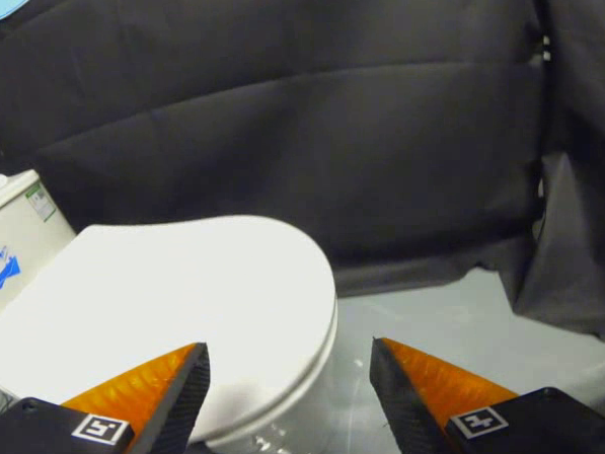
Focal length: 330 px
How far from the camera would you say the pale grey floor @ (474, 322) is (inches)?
27.4

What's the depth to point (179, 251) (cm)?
41.1

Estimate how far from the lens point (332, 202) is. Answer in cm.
74.2

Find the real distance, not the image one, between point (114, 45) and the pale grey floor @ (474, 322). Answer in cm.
108.1

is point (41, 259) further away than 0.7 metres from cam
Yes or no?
No

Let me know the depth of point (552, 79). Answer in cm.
52.0

